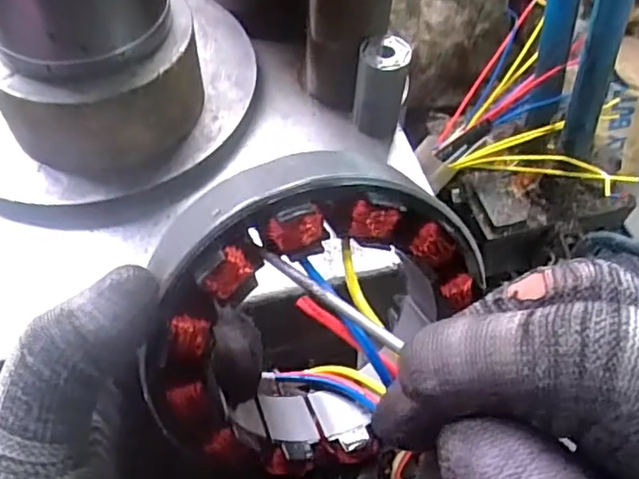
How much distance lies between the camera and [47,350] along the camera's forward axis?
0.163m

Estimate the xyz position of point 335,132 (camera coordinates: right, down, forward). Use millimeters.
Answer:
(13, -87, 504)

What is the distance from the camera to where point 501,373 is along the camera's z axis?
0.365 feet

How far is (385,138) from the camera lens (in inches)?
19.71

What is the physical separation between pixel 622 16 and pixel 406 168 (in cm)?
18.6

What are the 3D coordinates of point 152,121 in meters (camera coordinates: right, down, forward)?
(-0.116, -0.082, 0.426)

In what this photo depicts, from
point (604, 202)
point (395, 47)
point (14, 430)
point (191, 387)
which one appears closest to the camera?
point (14, 430)

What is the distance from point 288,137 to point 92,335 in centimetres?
35.1

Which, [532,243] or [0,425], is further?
[532,243]

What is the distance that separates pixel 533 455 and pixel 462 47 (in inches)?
23.39

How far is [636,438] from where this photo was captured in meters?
0.099

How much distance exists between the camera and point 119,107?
0.401 metres

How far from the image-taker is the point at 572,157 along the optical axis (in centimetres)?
52.8

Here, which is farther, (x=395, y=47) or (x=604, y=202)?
(x=604, y=202)

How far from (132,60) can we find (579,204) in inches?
16.53

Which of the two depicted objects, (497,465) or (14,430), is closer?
(497,465)

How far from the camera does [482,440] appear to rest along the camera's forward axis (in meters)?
0.115

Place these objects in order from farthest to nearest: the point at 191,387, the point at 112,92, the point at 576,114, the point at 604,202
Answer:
the point at 604,202 > the point at 576,114 > the point at 112,92 > the point at 191,387

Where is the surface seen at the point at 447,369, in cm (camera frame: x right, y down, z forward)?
(2.4, 2.5, 11.7)

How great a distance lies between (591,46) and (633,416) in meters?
0.433

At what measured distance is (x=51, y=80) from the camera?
40.4cm

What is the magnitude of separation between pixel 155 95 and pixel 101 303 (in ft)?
0.886

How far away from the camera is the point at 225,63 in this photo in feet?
1.680
